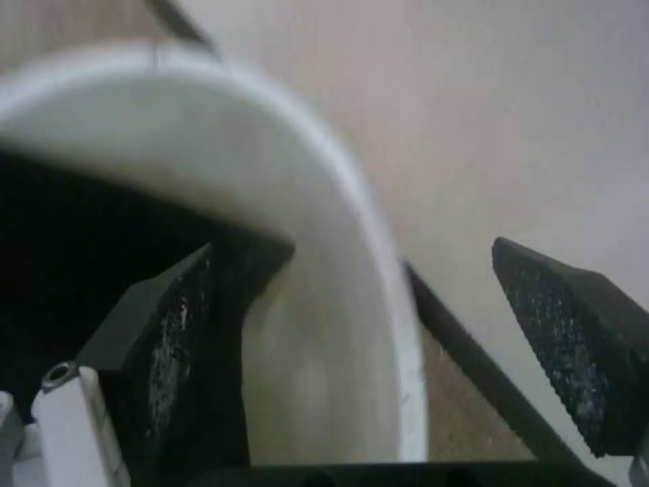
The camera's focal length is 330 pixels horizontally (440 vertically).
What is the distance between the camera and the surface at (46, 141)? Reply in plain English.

Roughly 17.7 centimeters.

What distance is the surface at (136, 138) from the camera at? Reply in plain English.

Depth: 19.8 centimeters.

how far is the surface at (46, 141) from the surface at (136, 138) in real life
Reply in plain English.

4.4 centimeters

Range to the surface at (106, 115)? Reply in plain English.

It's 18.5 centimeters away.

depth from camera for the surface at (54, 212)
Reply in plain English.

Looks like 18.8 centimeters.

